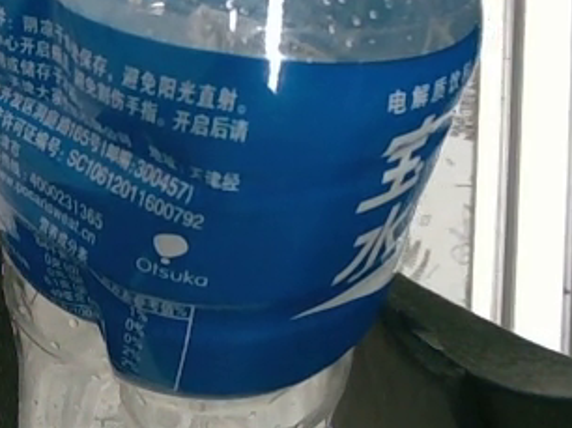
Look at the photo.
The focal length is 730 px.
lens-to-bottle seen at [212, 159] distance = 67 mm
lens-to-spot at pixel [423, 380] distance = 80 mm
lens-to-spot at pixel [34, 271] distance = 91 mm
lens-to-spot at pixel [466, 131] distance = 345 mm
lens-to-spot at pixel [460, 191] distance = 346 mm
